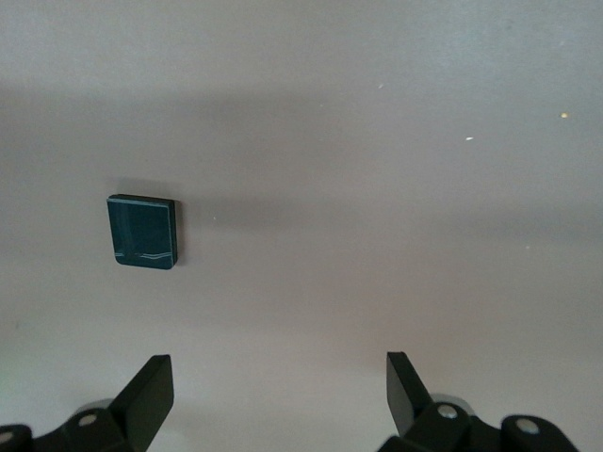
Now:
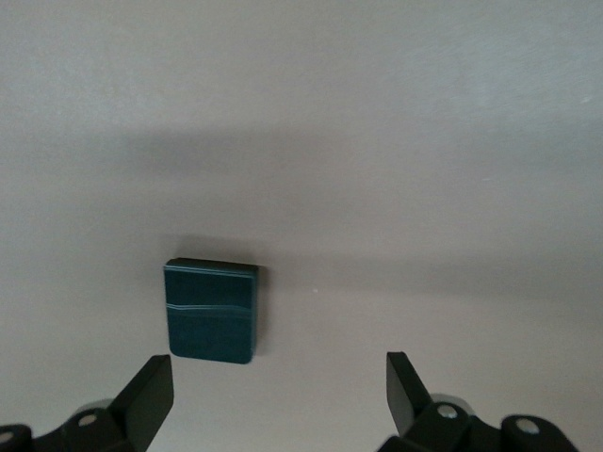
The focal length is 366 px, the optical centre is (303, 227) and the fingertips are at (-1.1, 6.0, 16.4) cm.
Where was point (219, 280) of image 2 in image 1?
[146, 209]
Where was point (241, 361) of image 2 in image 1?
[165, 267]
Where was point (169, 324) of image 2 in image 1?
[113, 241]
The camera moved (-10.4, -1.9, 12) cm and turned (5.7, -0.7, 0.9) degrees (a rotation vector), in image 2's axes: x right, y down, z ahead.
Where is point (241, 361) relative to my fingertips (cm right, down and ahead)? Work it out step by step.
In image 1: (165, 267)
Lens distortion: small
With the camera's turn undone = (165, 267) rotated by (-5.7, 0.7, -0.9) degrees = (169, 306)
Disparity in x = 169 - 241 = -72 px
Pixels from centre = 169 - 303 = -134 px
Depth = (focal length * move right - pixels from centre * move ahead) / disparity = (366 * (-10.4) - (-134) * 12) / (-72) = (-3806.4 - (-1608)) / (-72) = -2198.4 / (-72) = 30.5 cm
Right of the camera = (x - centre x) * depth / focal length = (241 - 303) * 30.5 / 366 = -5.2 cm
Down from the camera = (y - centre y) * depth / focal length = (361 - 227) * 30.5 / 366 = 11.2 cm
Offset = (right, down, depth) - fingertips = (-5.2, 11.2, 30.5) - (-1.1, 6.0, 16.4) = (-4.1, 5.2, 14.1) cm
Between the fingers? no
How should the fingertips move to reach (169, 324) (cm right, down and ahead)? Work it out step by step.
In image 1: (113, 241)
Lens distortion: small
With the camera's turn undone = (113, 241) rotated by (-5.7, 0.7, -0.9) degrees = (117, 280)
Disparity in x = 117 - 169 = -52 px
Pixels from centre = 117 - 303 = -186 px
Depth = (focal length * move right - pixels from centre * move ahead) / disparity = (366 * (-10.4) - (-186) * 12) / (-52) = (-3806.4 - (-2232)) / (-52) = -1574.4 / (-52) = 30.3 cm
Right of the camera ≈ -11.3 cm
Down from the camera ≈ 8.1 cm
Offset = (right, down, depth) - fingertips = (-11.3, 8.1, 30.3) - (-1.1, 6.0, 16.4) = (-10.2, 2.1, 13.9) cm
Between the fingers? no
